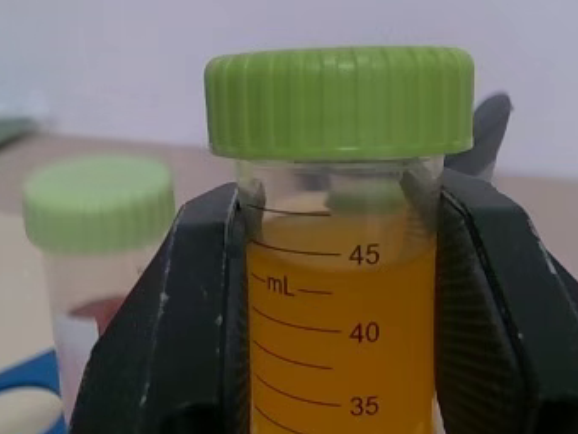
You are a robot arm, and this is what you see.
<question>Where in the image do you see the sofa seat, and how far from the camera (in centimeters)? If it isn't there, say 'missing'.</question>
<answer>missing</answer>
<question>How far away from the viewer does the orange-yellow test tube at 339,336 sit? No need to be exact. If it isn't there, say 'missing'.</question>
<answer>Roughly 8cm from the viewpoint.</answer>
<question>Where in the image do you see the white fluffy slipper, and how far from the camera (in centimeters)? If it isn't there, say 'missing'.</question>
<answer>missing</answer>
